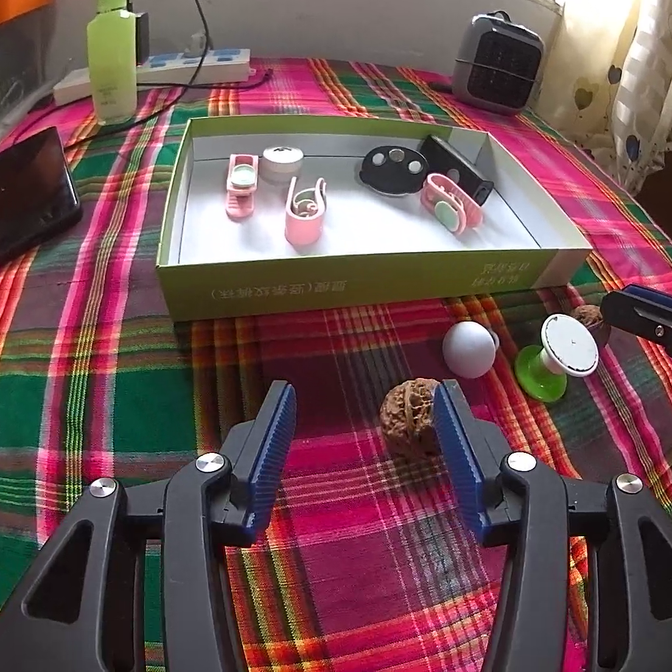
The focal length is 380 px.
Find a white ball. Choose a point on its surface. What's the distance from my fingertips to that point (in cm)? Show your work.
Where the fingertips would meet: pixel (363, 392), depth: about 13.1 cm
White ball: pixel (469, 350), depth: about 15.7 cm
Forward = object depth - fingertip depth = 15.7 - 13.1 = 2.6 cm
Right of the fingertips: about 4.6 cm
Down from the fingertips: about -1.1 cm
Distance = sqrt(forward^2 + right^2 + down^2) = sqrt(2.6^2 + 4.6^2 + (-1.1)^2) = 5.4 cm
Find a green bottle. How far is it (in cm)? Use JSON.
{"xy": [112, 58], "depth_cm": 22.6}
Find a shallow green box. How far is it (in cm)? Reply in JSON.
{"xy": [352, 286], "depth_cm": 17.0}
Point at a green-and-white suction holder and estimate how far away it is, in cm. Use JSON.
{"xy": [568, 347], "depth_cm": 15.3}
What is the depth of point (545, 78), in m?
0.645
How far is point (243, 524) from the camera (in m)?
0.063
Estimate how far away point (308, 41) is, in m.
0.515
